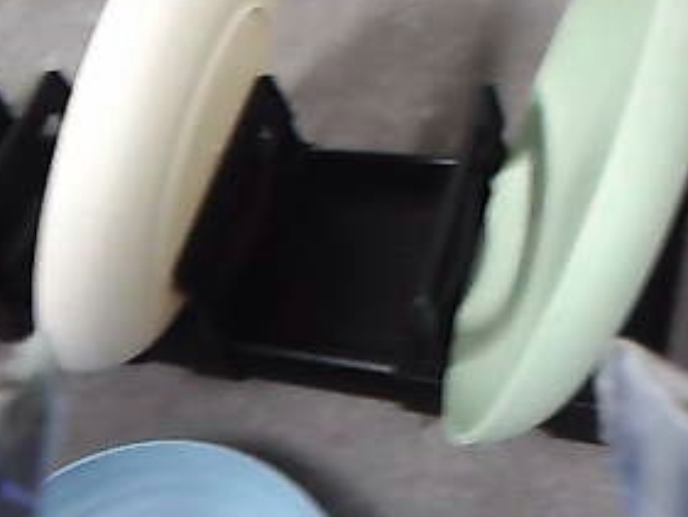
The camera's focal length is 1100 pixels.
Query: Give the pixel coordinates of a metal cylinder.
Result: There isn't a metal cylinder in this view.
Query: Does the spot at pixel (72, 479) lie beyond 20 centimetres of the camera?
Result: yes
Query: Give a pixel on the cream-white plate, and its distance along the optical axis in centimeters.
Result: (157, 153), 35.4 centimetres
